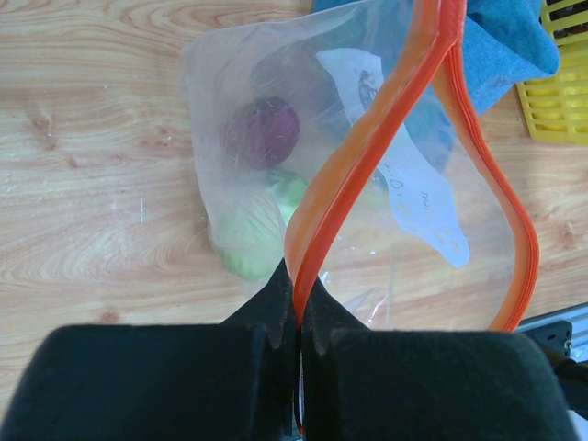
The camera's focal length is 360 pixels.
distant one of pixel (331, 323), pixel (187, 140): pixel (187, 140)
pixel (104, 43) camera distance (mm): 291
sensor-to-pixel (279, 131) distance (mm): 342
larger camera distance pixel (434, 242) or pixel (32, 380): pixel (434, 242)
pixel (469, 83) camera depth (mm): 261
